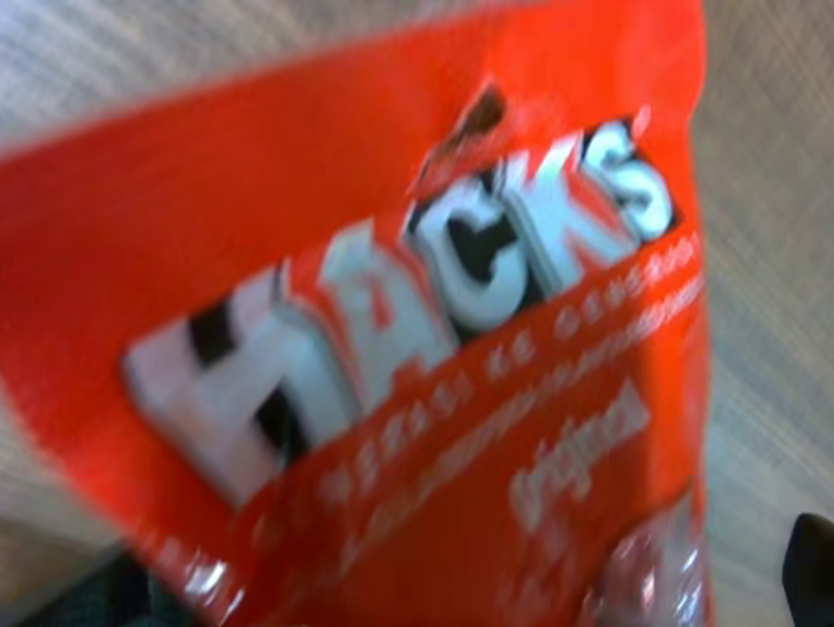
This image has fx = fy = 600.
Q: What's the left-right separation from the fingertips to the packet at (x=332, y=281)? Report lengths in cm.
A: 2.4 cm to the left.
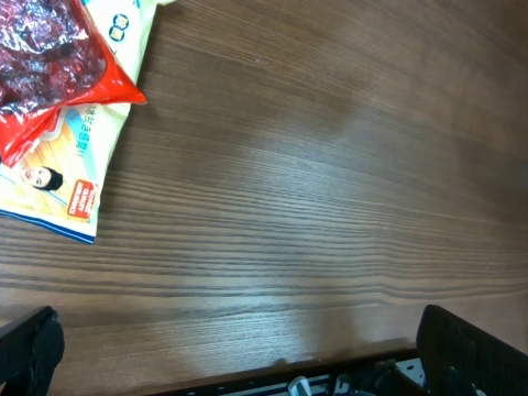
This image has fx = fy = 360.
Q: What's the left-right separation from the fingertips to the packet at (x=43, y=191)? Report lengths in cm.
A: 13.7 cm to the left.
